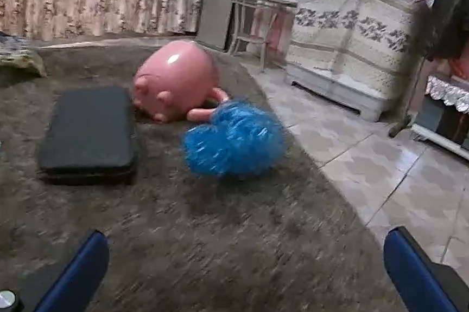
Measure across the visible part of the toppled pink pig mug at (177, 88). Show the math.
Real size ≈ 8.8 cm
Edges: (152, 117), (209, 55)
Size in the image = √((209 - 152)² + (117 - 55)²) = 84 px
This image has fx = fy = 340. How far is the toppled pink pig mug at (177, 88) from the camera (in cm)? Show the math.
Distance = focal length × real size / size in the image = 340 × 8.8 / 84 = 35.6 cm
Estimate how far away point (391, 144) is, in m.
1.74
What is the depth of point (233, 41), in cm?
277.3
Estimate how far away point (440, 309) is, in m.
0.07
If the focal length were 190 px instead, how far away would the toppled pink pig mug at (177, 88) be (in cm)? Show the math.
Distance = focal length × real size / size in the image = 190 × 8.8 / 84 = 19.9 cm
